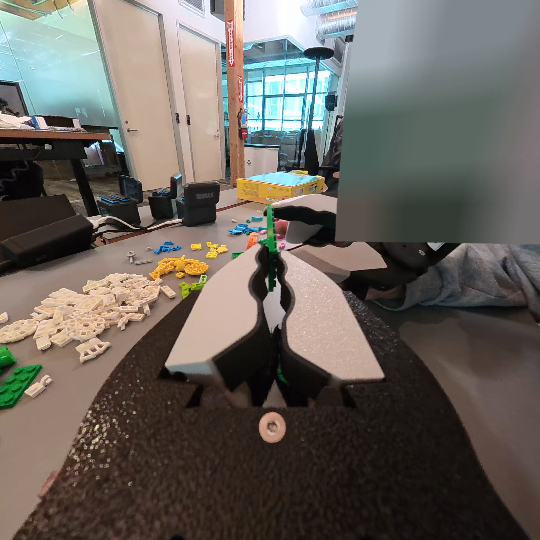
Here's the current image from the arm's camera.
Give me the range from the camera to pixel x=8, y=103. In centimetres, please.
168.5 cm
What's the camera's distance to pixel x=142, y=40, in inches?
127.2 in
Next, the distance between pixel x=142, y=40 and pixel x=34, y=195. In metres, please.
3.523 m
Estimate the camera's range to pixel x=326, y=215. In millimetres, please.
193 mm
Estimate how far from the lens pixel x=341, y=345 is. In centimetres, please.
7.2 cm
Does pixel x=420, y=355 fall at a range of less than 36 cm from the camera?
yes
